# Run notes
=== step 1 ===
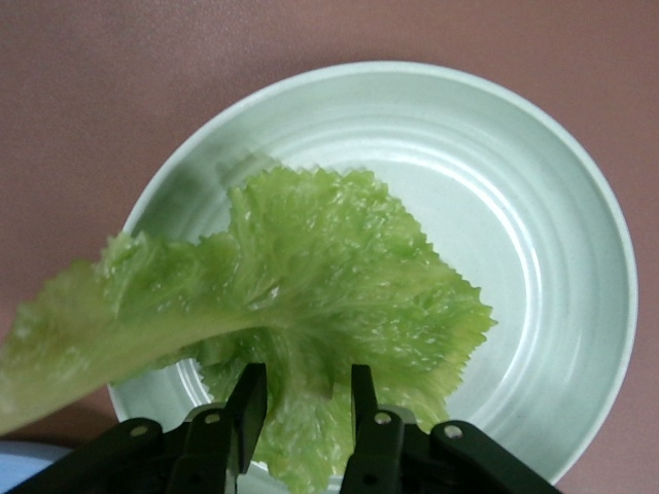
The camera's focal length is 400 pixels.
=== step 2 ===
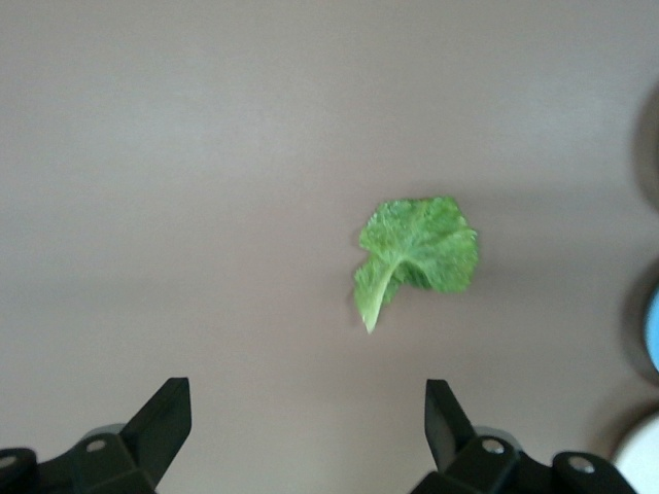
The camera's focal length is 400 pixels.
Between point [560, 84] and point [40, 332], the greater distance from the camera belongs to point [40, 332].
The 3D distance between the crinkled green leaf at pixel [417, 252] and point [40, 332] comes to 47.7 cm.
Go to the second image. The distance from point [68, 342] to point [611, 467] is 57.5 cm.
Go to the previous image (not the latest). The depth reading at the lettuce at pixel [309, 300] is 13.5 cm.
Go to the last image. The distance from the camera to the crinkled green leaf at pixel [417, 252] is 44.3 cm.
